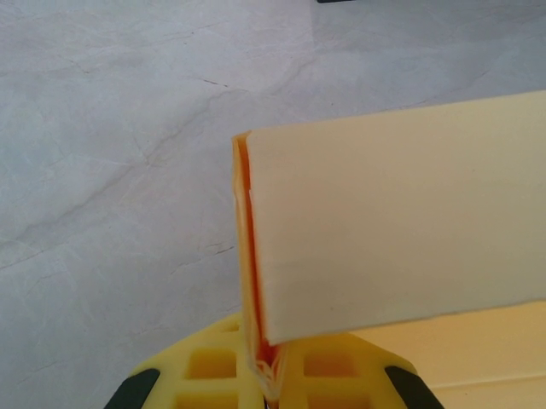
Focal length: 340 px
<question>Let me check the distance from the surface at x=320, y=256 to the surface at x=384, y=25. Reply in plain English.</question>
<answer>From the surface at x=320, y=256 to the surface at x=384, y=25 it is 226 millimetres.</answer>
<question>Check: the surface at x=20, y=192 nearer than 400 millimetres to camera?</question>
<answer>Yes</answer>
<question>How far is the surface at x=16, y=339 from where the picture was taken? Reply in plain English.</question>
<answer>From where the picture was taken, the surface at x=16, y=339 is about 150 millimetres away.</answer>
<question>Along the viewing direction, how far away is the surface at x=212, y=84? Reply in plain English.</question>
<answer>The surface at x=212, y=84 lies at roughly 213 millimetres from the camera.</answer>
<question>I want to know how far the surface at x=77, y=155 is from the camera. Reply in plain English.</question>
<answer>The surface at x=77, y=155 lies at roughly 197 millimetres from the camera.</answer>
